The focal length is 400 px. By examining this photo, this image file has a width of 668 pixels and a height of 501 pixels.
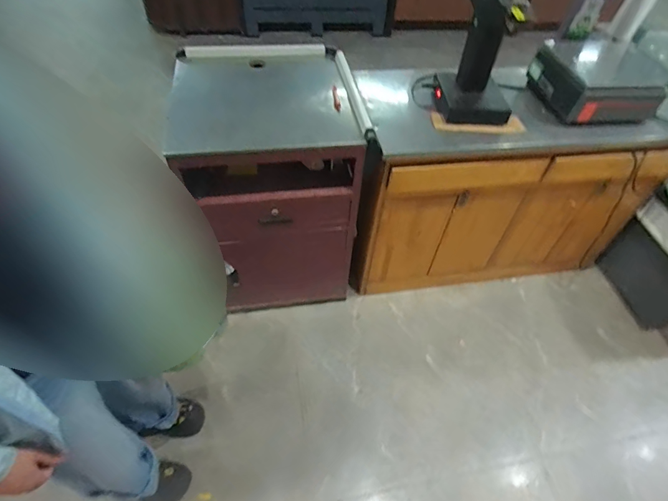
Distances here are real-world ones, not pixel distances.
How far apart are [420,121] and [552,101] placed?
508 mm

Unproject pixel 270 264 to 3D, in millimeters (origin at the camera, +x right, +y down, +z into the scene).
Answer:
(-248, 55, 1599)

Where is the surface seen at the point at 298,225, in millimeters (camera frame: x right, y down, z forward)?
(-126, -88, 1458)

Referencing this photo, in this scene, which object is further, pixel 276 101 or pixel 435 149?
pixel 276 101

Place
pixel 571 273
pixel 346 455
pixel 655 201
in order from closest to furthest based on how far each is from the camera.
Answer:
1. pixel 346 455
2. pixel 655 201
3. pixel 571 273

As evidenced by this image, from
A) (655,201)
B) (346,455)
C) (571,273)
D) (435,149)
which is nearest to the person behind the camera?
(435,149)

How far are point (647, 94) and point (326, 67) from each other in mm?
1095

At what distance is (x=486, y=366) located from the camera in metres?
1.640

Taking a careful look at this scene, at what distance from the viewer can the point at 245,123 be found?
1.600m

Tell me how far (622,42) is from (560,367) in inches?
54.55

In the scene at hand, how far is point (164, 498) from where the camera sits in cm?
125.8

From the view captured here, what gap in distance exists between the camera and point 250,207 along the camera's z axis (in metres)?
1.334

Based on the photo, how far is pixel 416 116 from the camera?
138.0cm

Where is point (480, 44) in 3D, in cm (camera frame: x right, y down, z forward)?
(46.3, -64.9, 126.1)

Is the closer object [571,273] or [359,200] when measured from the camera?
[359,200]

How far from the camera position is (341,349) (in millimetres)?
1690

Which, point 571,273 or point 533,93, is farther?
point 571,273

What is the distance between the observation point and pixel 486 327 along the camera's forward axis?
1.749 m

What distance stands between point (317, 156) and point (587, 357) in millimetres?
1447

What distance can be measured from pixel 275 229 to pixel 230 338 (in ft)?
1.730

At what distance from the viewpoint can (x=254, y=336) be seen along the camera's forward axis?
168.7cm

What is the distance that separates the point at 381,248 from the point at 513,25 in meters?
0.864

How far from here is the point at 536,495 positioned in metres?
1.375
